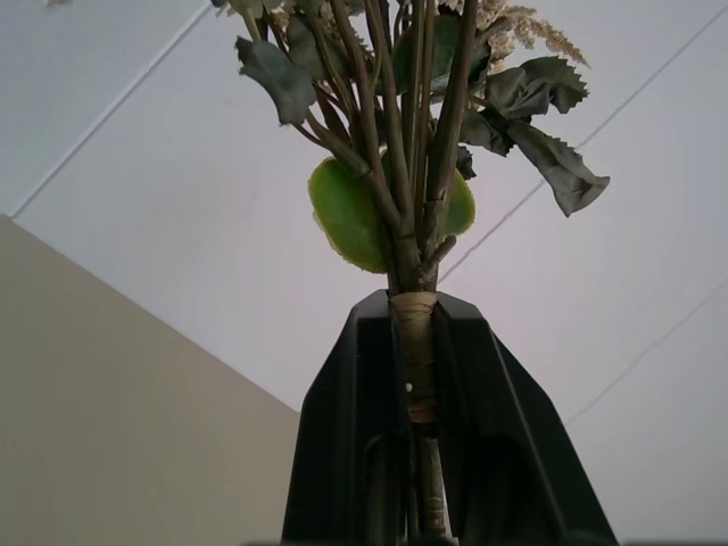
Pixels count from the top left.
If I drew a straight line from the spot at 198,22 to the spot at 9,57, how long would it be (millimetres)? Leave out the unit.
169
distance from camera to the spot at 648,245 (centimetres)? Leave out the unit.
66.2
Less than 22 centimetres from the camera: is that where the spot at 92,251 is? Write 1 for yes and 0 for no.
0
